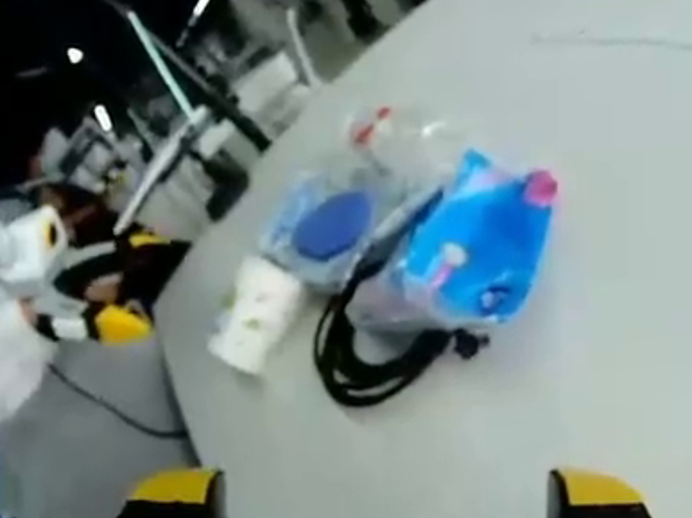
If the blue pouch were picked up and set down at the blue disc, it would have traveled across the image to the left.
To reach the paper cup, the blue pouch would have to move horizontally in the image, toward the left.
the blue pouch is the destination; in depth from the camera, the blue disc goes closer
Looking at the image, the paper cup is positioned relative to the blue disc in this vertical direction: down.
